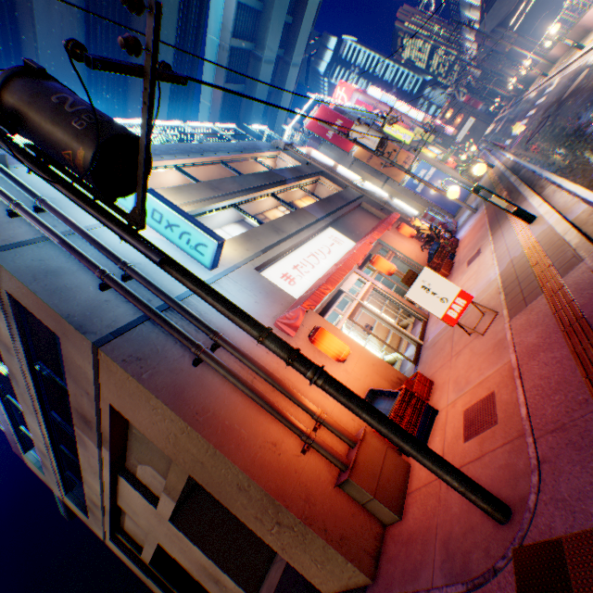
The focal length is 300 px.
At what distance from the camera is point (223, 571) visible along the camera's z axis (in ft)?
27.9

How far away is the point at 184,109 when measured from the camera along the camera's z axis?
28.6m

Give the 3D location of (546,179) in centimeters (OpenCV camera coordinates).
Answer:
(789, -370, 937)

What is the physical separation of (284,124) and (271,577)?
154ft

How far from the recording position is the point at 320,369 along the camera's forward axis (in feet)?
11.1

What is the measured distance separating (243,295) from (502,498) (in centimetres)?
610

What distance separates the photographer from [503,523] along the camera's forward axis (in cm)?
302

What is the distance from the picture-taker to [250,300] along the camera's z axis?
756 cm

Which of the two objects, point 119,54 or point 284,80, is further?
point 284,80

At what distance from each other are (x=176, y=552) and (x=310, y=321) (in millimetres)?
9592

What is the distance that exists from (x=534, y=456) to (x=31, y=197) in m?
10.2

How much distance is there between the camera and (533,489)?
296cm

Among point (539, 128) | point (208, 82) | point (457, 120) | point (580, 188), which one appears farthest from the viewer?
point (457, 120)

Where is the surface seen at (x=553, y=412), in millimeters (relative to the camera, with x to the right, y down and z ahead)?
(2879, 1302, 3320)

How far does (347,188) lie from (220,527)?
17372 millimetres

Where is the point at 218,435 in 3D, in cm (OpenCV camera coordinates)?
(-130, 229, 491)

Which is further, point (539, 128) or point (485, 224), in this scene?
point (539, 128)

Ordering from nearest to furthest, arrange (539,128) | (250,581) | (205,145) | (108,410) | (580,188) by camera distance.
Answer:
(108,410) → (580,188) → (250,581) → (205,145) → (539,128)

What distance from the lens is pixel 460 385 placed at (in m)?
5.58

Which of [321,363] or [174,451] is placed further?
[321,363]

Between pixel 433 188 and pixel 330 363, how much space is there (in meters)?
13.1

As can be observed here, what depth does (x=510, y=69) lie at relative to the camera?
155ft

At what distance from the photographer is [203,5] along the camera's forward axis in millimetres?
24016
